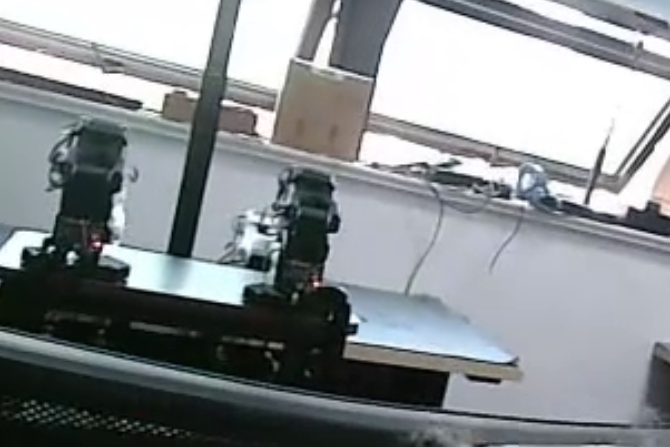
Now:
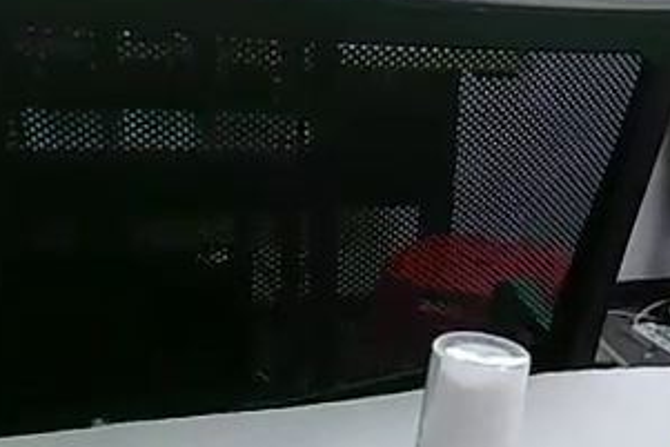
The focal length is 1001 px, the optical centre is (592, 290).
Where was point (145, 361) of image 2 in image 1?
out of view
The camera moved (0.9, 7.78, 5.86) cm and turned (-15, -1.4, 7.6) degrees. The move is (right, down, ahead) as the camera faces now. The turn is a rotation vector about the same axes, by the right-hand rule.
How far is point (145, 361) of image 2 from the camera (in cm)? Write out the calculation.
Same point in image 1: out of view, so can't triangulate
Depth by eye ~ 57.4 cm
